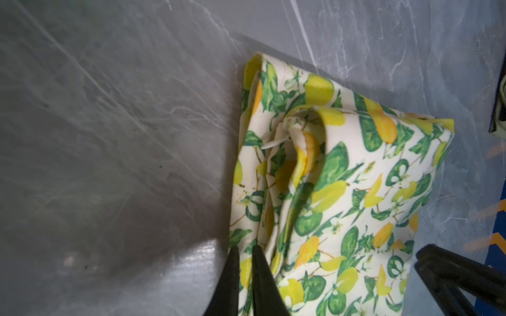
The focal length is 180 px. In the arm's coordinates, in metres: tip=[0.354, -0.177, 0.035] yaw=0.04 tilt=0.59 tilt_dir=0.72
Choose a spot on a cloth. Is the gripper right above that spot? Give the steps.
Cloth: pixel (340, 161)
Going straight down, the gripper lands at: (243, 250)
Gap right in the picture: about 0.035 m
Gap up in the picture: about 0.049 m
Picture right, in the arm's axes = (cos(yaw), sin(yaw)) = (cos(0.04), sin(0.04)) = (0.999, 0.040)
Picture up, in the arm's axes = (-sin(yaw), cos(yaw)) = (-0.040, 0.999)
Move = gap right * picture right + gap up * picture up = 0.035 * (0.999, 0.040) + 0.049 * (-0.040, 0.999) = (0.033, 0.050) m
Goal = tip + move = (0.354, -0.177) + (0.033, 0.050) = (0.387, -0.127) m
Length of the move = sqrt(0.033^2 + 0.050^2) = 0.060 m
Lined up (within 0.02 m)? 0.060 >= 0.02, so no
